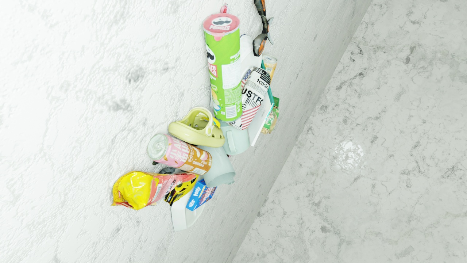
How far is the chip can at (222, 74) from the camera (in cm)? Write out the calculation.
Opposite edges: (220, 13), (224, 121)
True size across the view ≈ 22.8 cm
Size in the image = √((224 − 220)² + (121 − 13)²) = 108 px
Focal length ≈ 330 px
Depth = focal length × true size / size in the image = 330 × 22.8 / 108 = 69.7 cm
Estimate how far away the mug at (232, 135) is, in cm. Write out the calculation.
Opposite edges: (227, 122), (227, 154)
True size across the view ≈ 8.7 cm
Size in the image = 154 − 122 = 32 px
Depth = focal length × true size / size in the image = 330 × 8.7 / 32 = 89.7 cm
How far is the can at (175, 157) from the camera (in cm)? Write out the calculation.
Opposite edges: (148, 143), (211, 164)
True size across the view ≈ 14.1 cm
Size in the image = √((211 − 148)² + (164 − 143)²) = 66 px
Depth = focal length × true size / size in the image = 330 × 14.1 / 66 = 70.5 cm
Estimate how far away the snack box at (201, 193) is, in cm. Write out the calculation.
Opposite edges: (203, 179), (188, 209)
True size across the view ≈ 10.0 cm
Size in the image = √((203 − 188)² + (209 − 179)²) = 34 px
Depth = focal length × true size / size in the image = 330 × 10.0 / 34 = 97.1 cm
